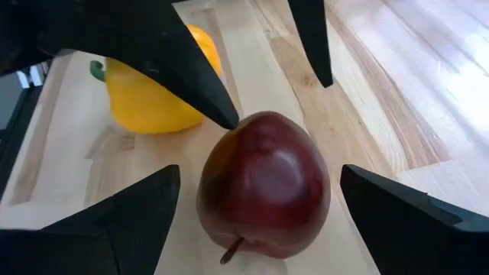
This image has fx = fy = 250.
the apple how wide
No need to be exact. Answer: ~6 cm
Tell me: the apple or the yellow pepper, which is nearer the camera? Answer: the apple
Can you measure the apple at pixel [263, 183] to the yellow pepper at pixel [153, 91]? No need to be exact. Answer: ~9 cm
